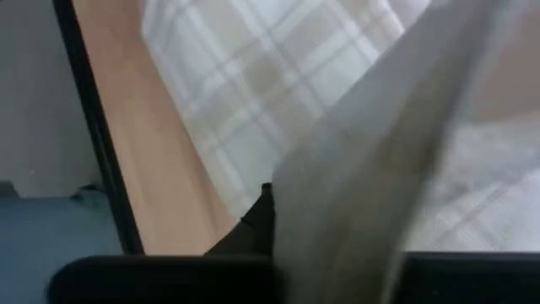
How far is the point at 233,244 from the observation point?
6.2 cm

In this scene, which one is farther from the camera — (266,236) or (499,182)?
(499,182)

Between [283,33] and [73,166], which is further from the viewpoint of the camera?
[73,166]

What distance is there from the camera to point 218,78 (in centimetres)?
20.5

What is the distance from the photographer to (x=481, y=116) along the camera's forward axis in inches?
6.73

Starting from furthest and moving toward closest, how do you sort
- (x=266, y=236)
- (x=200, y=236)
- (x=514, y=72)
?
(x=200, y=236) → (x=514, y=72) → (x=266, y=236)

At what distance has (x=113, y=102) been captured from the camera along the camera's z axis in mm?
240

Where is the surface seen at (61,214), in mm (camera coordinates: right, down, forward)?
(-195, 57, 255)

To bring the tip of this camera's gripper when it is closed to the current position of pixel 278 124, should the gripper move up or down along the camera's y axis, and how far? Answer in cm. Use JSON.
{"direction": "up", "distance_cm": 3.9}

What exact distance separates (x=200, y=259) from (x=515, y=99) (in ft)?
0.701

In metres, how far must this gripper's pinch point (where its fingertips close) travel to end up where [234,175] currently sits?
0.104

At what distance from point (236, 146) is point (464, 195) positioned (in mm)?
156

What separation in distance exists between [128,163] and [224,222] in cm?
10.0

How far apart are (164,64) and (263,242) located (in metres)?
0.203

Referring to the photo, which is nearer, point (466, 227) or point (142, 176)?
point (466, 227)

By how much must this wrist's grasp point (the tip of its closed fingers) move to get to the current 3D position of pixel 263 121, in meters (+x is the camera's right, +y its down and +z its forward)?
(-0.014, -0.042, 0.090)

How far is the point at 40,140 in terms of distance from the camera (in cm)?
26.0

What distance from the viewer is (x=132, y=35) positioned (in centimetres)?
23.5

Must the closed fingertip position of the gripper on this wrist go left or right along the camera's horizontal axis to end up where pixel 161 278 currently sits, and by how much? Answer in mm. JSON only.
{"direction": "left", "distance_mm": 25}

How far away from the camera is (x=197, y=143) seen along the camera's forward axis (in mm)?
216

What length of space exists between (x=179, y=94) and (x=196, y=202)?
0.088 metres

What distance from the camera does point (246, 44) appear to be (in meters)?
0.198

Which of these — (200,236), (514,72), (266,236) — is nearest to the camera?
(266,236)

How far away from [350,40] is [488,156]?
0.115 m

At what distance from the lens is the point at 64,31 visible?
252mm

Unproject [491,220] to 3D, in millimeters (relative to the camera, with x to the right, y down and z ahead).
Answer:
(142, 43, 172)

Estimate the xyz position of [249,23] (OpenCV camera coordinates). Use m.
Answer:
(-0.014, -0.094, 0.196)
